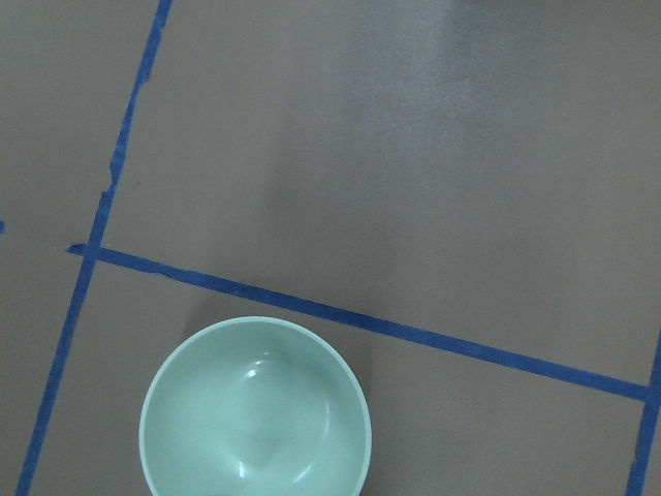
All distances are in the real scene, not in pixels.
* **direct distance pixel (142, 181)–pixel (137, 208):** 2 cm
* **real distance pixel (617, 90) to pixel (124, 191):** 36 cm
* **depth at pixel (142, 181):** 35 cm
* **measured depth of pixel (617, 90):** 33 cm
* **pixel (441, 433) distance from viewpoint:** 32 cm
